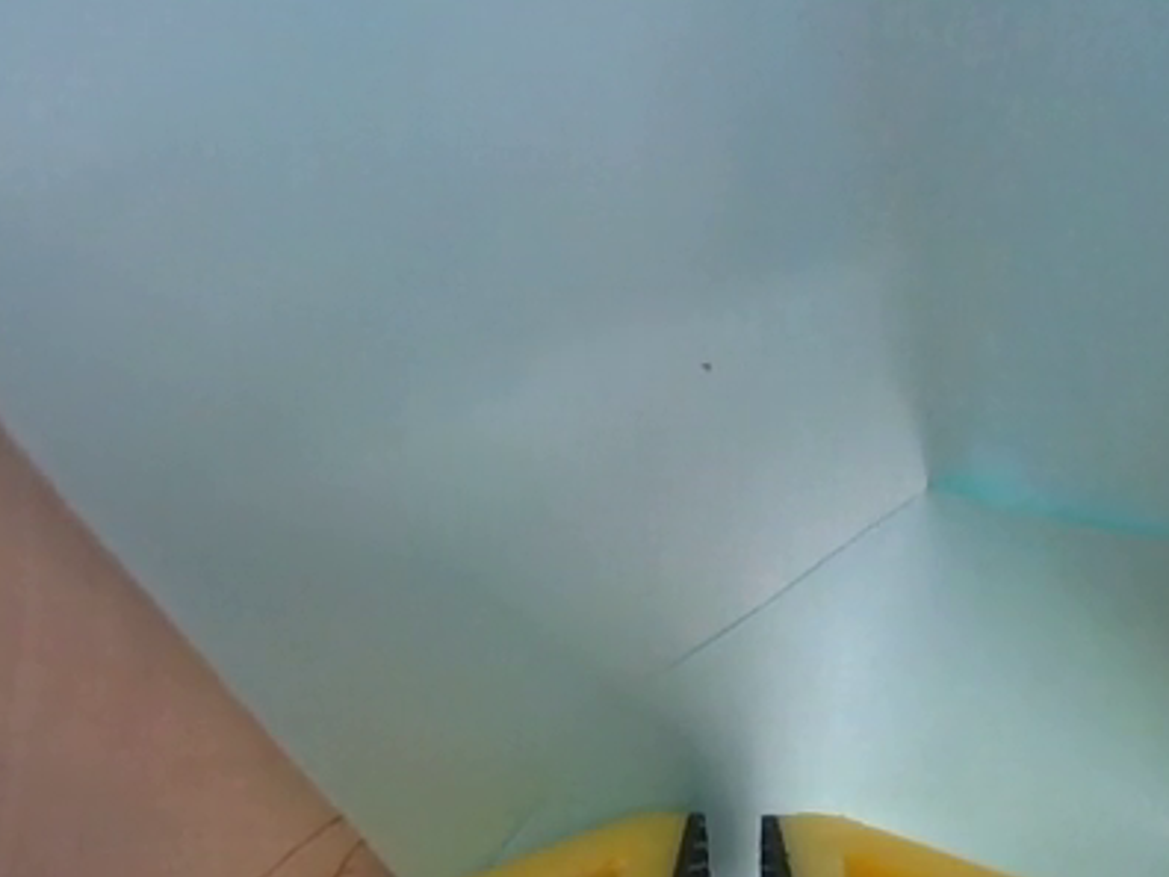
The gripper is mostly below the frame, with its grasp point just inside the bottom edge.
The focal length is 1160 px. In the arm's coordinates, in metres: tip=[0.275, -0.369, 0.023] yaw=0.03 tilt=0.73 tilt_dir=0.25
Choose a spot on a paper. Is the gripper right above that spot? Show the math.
Paper: pixel (491, 178)
Going straight down, the gripper lands at: (688, 839)
Offset right in the picture ~ -0.015 m
Offset up in the picture ~ 0.055 m
Picture right, in the arm's axes = (cos(yaw), sin(yaw)) = (cos(0.03), sin(0.03)) = (1.000, 0.030)
Picture up, in the arm's axes = (-sin(yaw), cos(yaw)) = (-0.030, 1.000)
Move = offset right * picture right + offset up * picture up = -0.015 * (1.000, 0.030) + 0.055 * (-0.030, 1.000) = (-0.017, 0.055) m
Target = tip + move = (0.275, -0.369) + (-0.017, 0.055) = (0.258, -0.314) m
Length of the move = sqrt((-0.017)**2 + 0.055**2) = 0.058 m
Lined up (within 0.02 m)? 0.058 >= 0.02, so no
